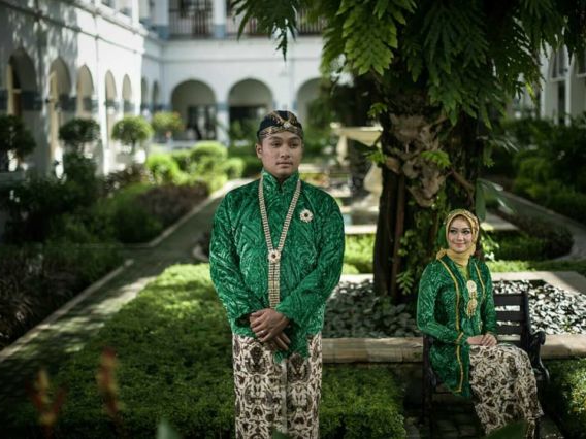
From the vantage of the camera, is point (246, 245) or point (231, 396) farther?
point (231, 396)

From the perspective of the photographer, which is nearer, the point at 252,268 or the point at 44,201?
the point at 252,268

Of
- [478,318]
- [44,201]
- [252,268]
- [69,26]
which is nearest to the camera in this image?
[252,268]

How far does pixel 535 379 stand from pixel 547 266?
438cm

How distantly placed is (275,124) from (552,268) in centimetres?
562

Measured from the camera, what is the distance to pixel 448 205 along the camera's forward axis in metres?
5.94

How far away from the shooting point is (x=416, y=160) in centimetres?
581

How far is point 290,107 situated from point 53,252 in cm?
2072

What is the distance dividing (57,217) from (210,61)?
18754mm

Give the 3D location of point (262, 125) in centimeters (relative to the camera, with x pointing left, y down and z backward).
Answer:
(13, -39, -338)

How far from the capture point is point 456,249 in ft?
13.4

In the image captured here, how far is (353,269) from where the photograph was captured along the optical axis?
8.46 m

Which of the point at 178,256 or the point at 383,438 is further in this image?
the point at 178,256

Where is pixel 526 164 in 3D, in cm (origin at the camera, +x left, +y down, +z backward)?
(-492, -116, -1707)

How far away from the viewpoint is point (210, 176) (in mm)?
20581

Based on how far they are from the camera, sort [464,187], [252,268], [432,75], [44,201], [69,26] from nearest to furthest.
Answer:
[252,268]
[432,75]
[464,187]
[44,201]
[69,26]

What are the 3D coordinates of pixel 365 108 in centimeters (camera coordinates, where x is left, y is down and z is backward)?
(-145, -221, -1618)

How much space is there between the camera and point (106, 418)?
426 cm

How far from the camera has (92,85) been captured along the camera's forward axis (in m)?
19.6

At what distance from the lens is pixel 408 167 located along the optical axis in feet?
19.2

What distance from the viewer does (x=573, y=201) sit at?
1275 centimetres

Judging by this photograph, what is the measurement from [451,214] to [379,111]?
6.62ft

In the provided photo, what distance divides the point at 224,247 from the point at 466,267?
1406 mm
